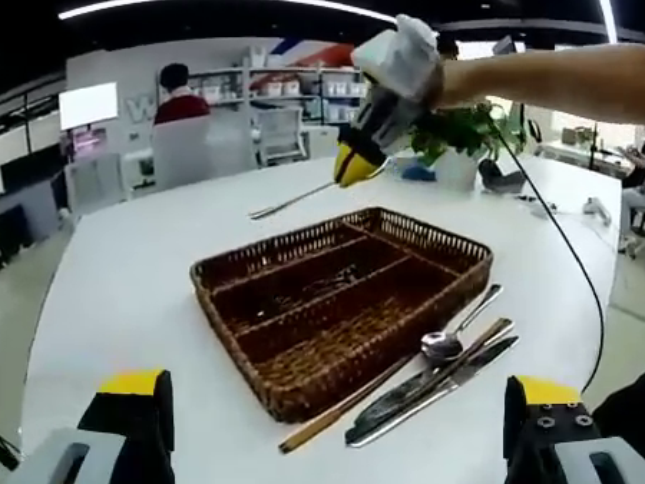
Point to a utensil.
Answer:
(290, 201)

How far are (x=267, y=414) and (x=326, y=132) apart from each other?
2976 mm

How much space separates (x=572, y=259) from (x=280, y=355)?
526 mm

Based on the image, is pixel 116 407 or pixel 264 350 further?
pixel 264 350

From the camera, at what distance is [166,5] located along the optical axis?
2.715 metres

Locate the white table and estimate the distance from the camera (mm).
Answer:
[139, 289], 425 mm

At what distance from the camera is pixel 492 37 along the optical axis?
3.363m

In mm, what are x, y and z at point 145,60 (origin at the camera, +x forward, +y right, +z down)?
(3554, -2871, -2804)

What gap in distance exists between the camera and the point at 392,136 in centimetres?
30.8

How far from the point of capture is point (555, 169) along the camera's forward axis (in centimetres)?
116.8

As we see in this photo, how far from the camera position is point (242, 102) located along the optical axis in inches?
173.44

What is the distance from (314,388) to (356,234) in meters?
0.290

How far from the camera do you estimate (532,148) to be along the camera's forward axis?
2466 mm

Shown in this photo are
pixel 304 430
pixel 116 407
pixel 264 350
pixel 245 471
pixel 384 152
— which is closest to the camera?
pixel 116 407

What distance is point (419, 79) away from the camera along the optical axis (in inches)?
9.85

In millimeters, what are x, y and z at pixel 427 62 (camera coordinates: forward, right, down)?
(237, 97, -170)

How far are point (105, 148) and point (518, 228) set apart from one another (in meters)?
3.024

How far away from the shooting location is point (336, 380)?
237 mm

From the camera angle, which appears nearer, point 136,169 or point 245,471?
point 245,471
